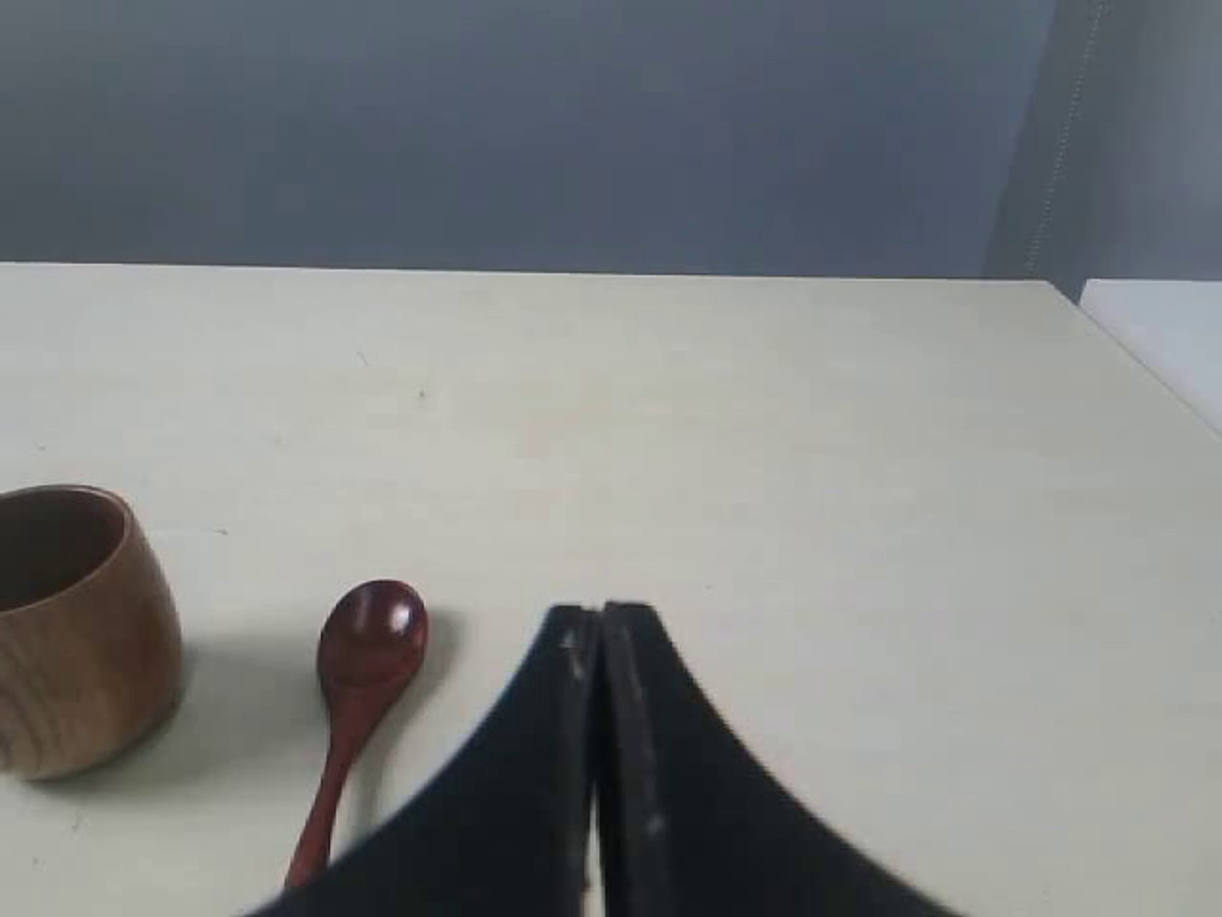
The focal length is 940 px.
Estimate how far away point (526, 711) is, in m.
0.09
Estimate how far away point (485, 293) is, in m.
0.66
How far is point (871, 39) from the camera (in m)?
0.86
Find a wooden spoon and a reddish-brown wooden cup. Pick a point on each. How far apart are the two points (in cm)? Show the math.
Wooden spoon: at (359, 684), depth: about 34.1 cm
Reddish-brown wooden cup: at (75, 633), depth: about 28.3 cm
Difference across the image: about 7.6 cm
Depth difference = 34.1 - 28.3 = 5.8 cm
Distance = sqrt(difference across the image^2 + depth difference^2) = sqrt(7.6^2 + 5.8^2) = 9.6 cm
